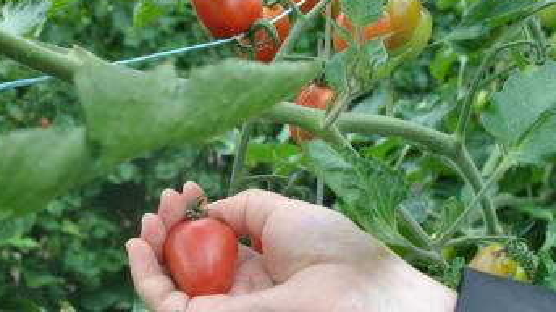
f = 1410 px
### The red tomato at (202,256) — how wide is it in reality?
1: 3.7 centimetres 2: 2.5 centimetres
1: 3.7 centimetres

